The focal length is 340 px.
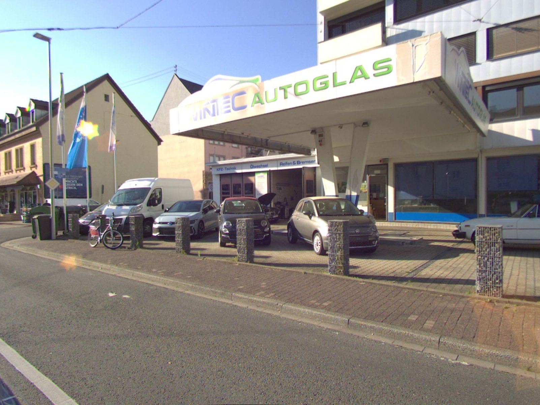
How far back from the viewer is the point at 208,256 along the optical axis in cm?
894

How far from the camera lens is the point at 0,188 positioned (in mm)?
28167

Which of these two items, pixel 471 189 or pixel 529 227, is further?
pixel 471 189

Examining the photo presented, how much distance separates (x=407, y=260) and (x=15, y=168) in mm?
35170

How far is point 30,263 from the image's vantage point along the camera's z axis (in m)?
8.86

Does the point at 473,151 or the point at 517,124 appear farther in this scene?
the point at 473,151

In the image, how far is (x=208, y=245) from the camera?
1082 centimetres

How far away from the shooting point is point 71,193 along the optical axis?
27991 millimetres

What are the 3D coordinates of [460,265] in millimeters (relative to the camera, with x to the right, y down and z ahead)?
(3896, 1263, 7184)

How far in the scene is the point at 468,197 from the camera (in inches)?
596

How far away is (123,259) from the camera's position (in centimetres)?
869

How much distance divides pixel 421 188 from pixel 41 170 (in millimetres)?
27695

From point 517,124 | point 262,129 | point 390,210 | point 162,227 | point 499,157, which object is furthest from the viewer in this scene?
point 390,210

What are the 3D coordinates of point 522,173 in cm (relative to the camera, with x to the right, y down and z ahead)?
(998, -112, 1405)

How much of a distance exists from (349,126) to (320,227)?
546 centimetres

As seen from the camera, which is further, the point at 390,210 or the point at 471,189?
the point at 390,210

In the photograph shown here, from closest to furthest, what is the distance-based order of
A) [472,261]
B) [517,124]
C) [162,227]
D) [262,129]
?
[472,261]
[162,227]
[262,129]
[517,124]

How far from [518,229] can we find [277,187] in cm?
1598

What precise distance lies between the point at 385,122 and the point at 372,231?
16.6 feet

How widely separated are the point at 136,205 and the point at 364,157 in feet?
28.6

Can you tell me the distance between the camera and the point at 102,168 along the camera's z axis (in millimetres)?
30287

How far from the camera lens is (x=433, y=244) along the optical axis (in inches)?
415

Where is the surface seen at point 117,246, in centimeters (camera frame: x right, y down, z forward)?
(-492, 138, 1057)
